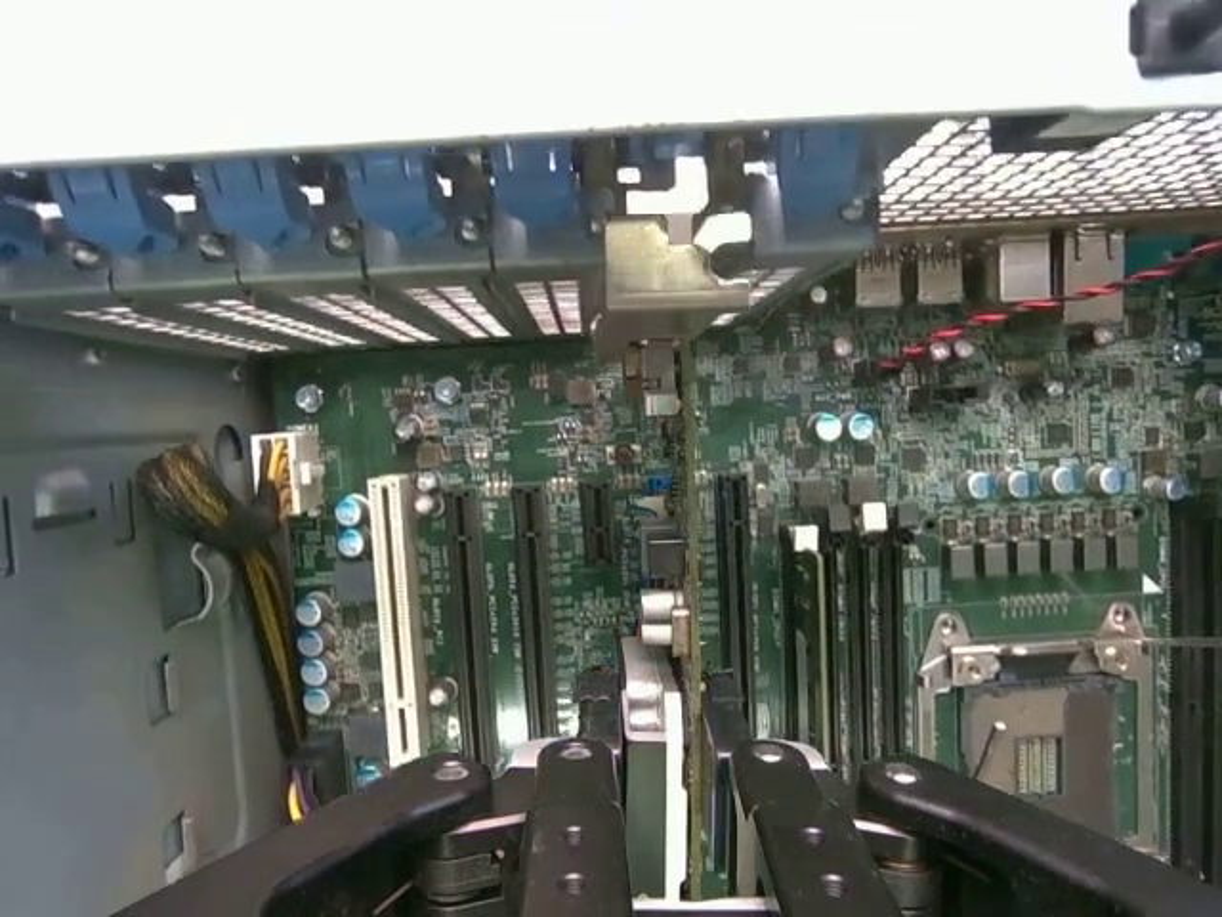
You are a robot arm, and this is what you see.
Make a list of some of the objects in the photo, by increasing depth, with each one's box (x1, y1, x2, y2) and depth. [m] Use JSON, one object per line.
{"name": "black yellow cable bundle", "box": [137, 441, 306, 757], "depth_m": 0.160}
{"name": "black yellow cable bundle", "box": [286, 764, 319, 823], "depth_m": 0.206}
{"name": "green motherboard", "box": [273, 271, 1220, 854], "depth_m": 0.232}

